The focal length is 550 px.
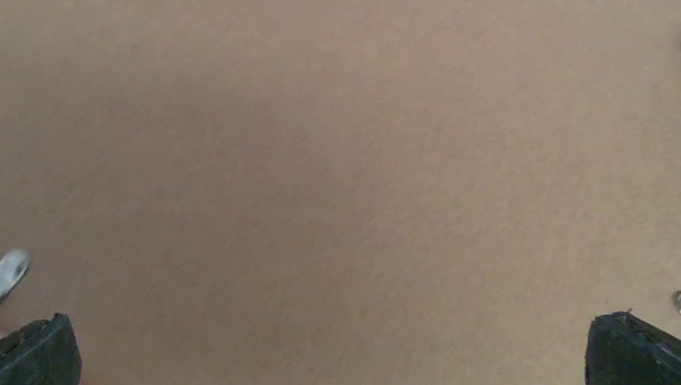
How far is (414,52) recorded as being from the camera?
0.212 m

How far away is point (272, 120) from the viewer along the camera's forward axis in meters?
0.194

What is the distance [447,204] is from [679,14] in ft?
0.476

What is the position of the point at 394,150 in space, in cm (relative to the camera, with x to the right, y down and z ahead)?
(1.9, -1.5, 19.7)

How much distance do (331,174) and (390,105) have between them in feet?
0.119

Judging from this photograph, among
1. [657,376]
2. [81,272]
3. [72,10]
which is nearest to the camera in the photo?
[657,376]

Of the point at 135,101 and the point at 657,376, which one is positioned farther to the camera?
the point at 135,101

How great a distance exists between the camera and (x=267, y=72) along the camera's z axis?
0.653 feet

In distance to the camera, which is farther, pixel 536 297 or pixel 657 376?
pixel 536 297

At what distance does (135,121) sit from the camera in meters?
0.186

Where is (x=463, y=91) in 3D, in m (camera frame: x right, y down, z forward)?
(0.047, -0.039, 0.209)

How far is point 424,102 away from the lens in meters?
0.205

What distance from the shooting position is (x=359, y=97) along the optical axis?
20.2 cm

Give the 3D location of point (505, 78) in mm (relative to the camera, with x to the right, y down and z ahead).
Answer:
(65, -45, 214)

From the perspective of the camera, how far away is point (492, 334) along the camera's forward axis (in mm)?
181

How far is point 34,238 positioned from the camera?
16.9cm

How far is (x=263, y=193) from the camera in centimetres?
18.5

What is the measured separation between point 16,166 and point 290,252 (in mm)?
94

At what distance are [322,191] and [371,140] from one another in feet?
0.088

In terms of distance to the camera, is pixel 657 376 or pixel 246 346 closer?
pixel 657 376

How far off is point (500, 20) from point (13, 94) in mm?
188

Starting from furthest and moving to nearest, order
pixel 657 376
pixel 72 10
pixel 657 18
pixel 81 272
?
pixel 657 18 → pixel 72 10 → pixel 81 272 → pixel 657 376

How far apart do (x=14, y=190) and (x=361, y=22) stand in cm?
13.9
